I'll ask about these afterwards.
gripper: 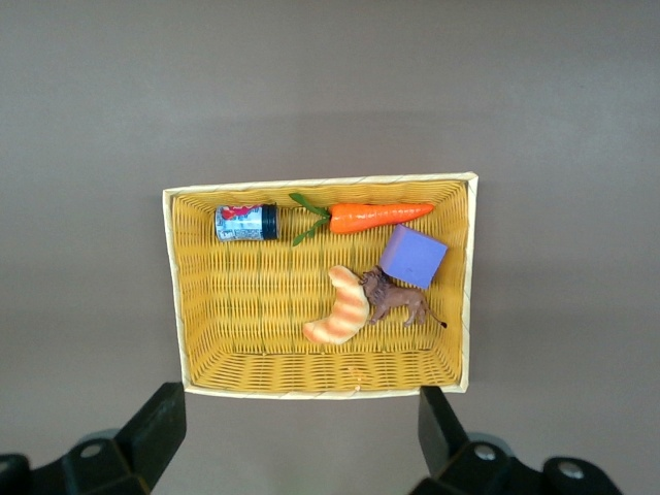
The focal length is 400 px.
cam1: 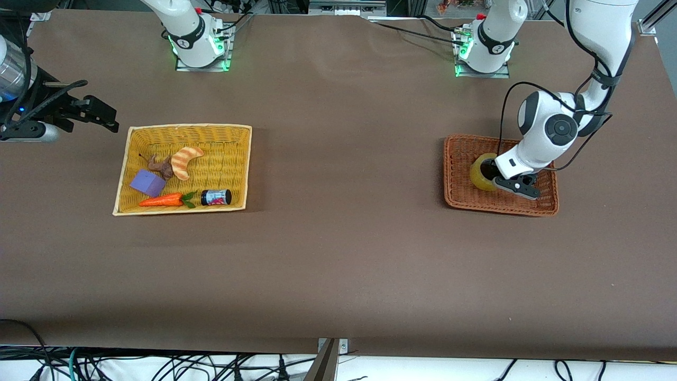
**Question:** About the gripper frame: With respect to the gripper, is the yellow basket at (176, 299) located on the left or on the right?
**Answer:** left

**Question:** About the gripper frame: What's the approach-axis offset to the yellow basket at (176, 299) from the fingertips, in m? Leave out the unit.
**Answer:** 0.361

